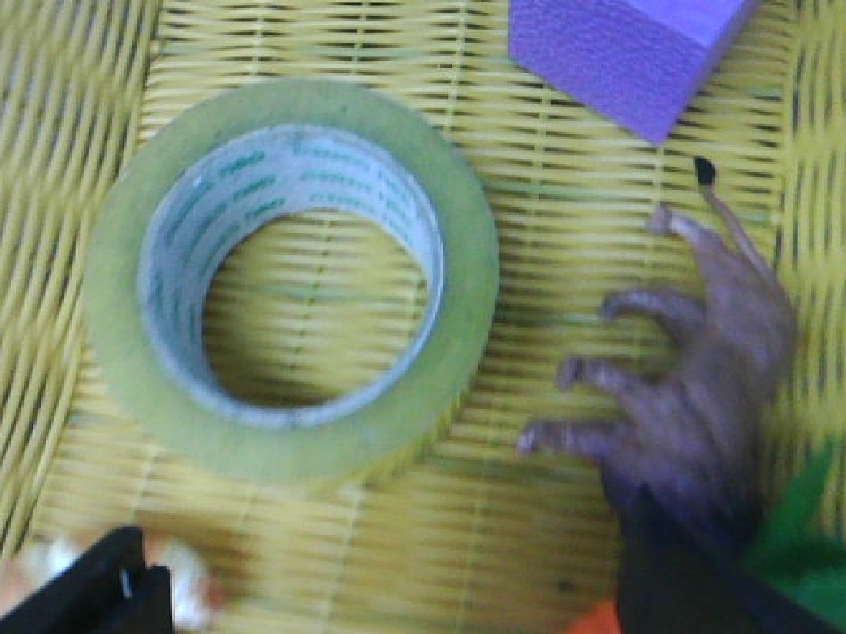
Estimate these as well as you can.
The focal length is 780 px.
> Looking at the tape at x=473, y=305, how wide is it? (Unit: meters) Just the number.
0.111
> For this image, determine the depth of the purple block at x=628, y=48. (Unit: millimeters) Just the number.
223
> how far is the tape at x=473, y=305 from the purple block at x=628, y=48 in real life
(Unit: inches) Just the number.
3.5
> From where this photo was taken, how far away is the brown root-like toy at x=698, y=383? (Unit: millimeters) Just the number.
214
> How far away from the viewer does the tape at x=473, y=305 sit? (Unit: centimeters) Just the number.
20.3
